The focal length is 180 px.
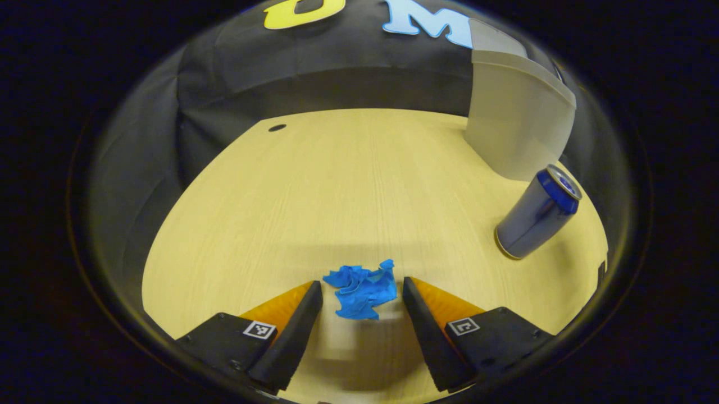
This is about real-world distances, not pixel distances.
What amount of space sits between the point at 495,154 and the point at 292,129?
1.541ft

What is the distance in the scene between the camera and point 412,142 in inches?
12.91

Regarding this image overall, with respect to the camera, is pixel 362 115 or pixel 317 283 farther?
pixel 362 115

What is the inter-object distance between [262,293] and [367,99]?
63.3 cm

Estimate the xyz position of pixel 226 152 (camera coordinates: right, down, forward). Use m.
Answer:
(-0.349, -0.163, 0.357)

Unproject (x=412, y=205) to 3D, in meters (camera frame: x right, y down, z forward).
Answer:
(0.065, -0.002, 0.211)

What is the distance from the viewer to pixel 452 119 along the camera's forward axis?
470 mm

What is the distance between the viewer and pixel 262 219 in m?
0.201

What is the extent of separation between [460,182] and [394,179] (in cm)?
10.5

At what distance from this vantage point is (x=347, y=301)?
130mm

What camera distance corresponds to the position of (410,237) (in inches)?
7.08

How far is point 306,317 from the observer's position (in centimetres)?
9.4

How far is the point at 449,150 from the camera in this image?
1.022ft

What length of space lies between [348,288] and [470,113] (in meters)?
0.429

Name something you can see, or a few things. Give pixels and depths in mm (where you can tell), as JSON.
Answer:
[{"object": "pop can", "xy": [536, 214]}, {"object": "crumpled paper", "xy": [362, 293], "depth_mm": 132}, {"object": "grey garbage bin", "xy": [517, 124]}, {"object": "counter", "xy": [315, 191], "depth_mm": 234}]

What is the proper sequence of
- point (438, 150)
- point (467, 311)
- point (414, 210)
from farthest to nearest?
point (438, 150) → point (414, 210) → point (467, 311)

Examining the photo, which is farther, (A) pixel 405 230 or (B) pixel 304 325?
(A) pixel 405 230

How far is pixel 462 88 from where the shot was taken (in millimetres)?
356
